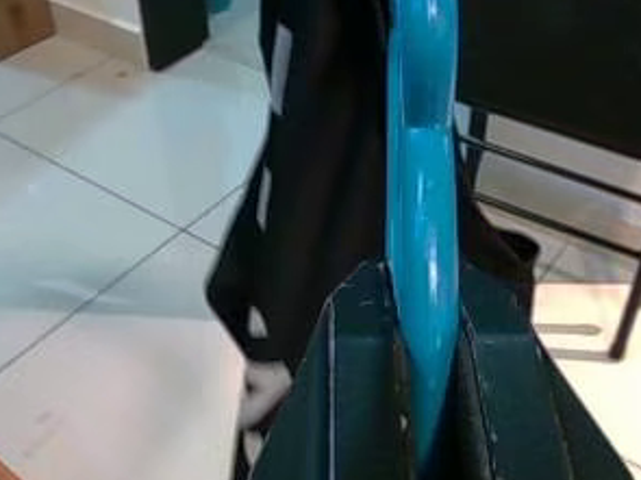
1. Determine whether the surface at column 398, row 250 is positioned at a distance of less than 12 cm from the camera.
Yes
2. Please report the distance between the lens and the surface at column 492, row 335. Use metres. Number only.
0.082
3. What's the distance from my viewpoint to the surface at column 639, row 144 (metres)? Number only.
0.975
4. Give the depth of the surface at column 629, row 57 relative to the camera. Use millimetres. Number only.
952
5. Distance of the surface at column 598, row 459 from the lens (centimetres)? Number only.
7.3
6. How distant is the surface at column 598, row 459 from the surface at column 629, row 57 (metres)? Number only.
0.961
